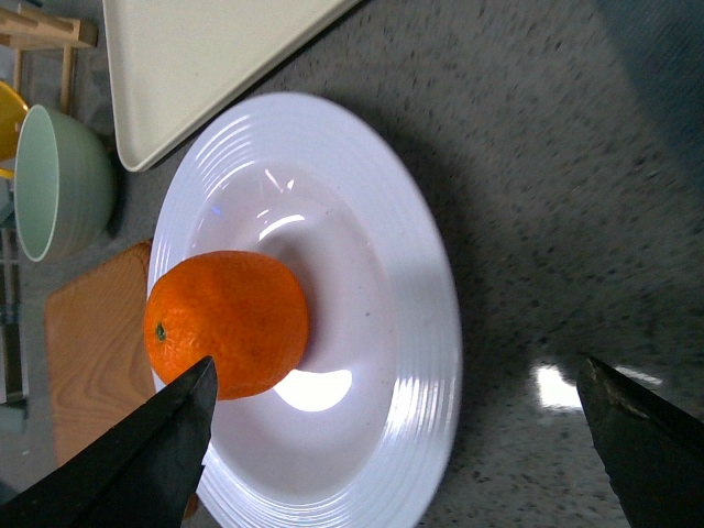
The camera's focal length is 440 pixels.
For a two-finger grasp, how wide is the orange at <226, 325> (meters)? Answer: 0.074
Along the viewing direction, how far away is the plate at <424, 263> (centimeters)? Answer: 15.2
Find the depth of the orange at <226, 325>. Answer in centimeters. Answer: 17.7
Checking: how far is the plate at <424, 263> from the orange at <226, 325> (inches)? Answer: 3.3
